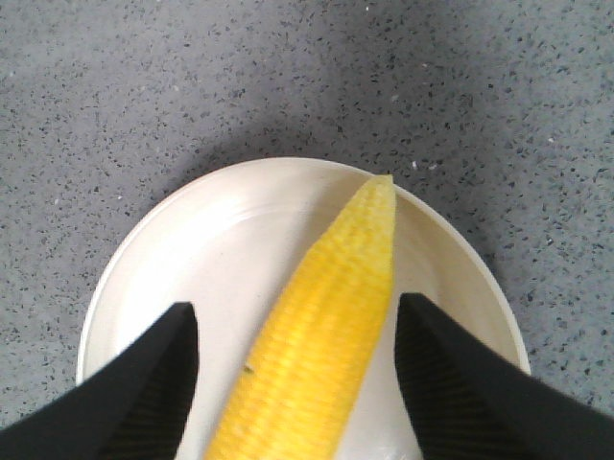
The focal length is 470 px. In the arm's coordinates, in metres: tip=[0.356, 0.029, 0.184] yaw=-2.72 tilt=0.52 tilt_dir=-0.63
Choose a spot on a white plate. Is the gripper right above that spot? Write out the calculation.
White plate: at (223, 243)
Going straight down, the gripper lands at: (328, 304)
Offset right in the picture ≈ -0.062 m
Offset up in the picture ≈ 0.019 m
Picture right, in the arm's axes = (cos(yaw), sin(yaw)) = (cos(-2.72), sin(-2.72)) = (-0.912, -0.409)
Picture up, in the arm's axes = (-sin(yaw), cos(yaw)) = (0.409, -0.912)
Move = offset right × picture right + offset up × picture up = -0.062 × (-0.912, -0.409) + 0.019 × (0.409, -0.912) = (0.064, 0.008) m
New position = tip + move = (0.356, 0.029) + (0.064, 0.008) = (0.420, 0.037) m
Length of the move = √(0.064² + 0.008²) = 0.064 m
Lined up (within 0.02 m)? 0.064 ≥ 0.02, so no
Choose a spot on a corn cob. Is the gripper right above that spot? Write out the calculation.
Corn cob: at (293, 397)
Going straight down, the gripper lands at: (328, 304)
Offset right in the picture ≈ -0.009 m
Offset up in the picture ≈ -0.028 m
Picture right, in the arm's axes = (cos(yaw), sin(yaw)) = (cos(-2.72), sin(-2.72)) = (-0.912, -0.409)
Picture up, in the arm's axes = (-sin(yaw), cos(yaw)) = (0.409, -0.912)
Move = offset right × picture right + offset up × picture up = -0.009 × (-0.912, -0.409) + (-0.028) × (0.409, -0.912) = (-0.003, 0.029) m
New position = tip + move = (0.356, 0.029) + (-0.003, 0.029) = (0.353, 0.058) m
Length of the move = √((-0.003)² + 0.029²) = 0.029 m
Lined up (within 0.02 m)? 0.029 ≥ 0.02, so no
